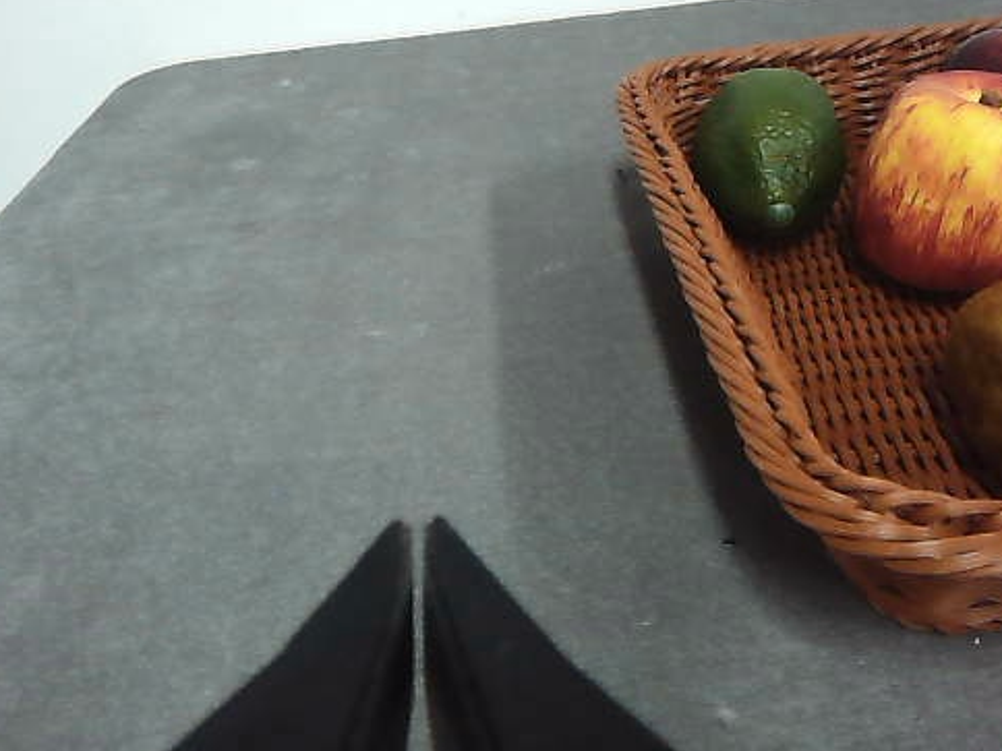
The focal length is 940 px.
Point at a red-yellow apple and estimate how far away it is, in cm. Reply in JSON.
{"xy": [963, 176], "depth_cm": 29.5}
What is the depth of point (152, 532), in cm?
30.0
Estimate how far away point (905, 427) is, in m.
0.282
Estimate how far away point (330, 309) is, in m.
0.400
